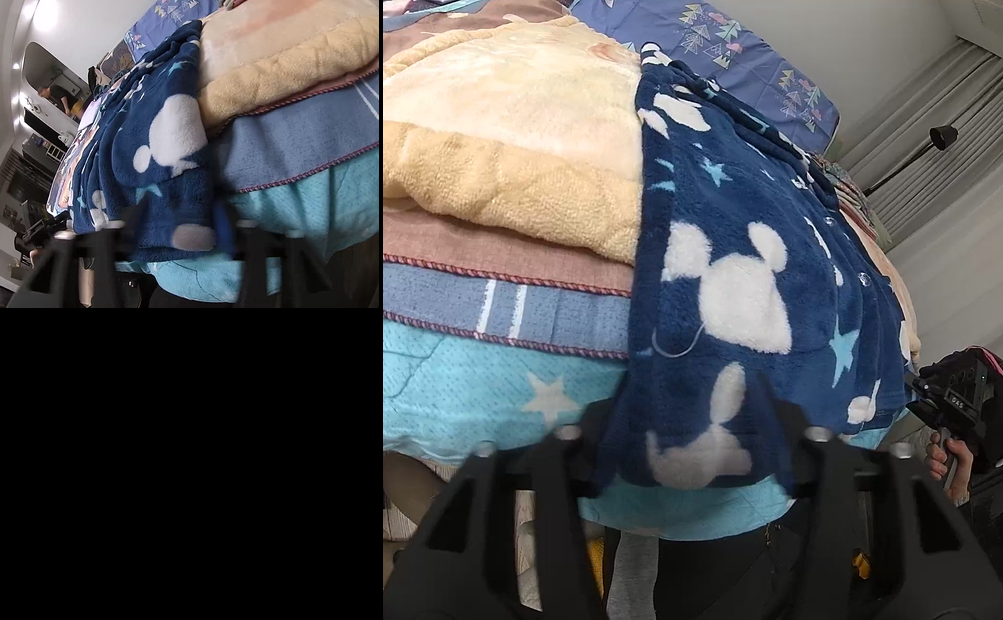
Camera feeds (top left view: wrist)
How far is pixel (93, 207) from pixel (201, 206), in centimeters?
17.0 cm
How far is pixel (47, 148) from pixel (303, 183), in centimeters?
479.8 cm
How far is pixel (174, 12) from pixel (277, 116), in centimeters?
134.5 cm
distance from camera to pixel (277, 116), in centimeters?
11.6 cm
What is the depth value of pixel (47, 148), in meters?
3.156 m
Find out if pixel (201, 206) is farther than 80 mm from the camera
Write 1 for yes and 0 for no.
1
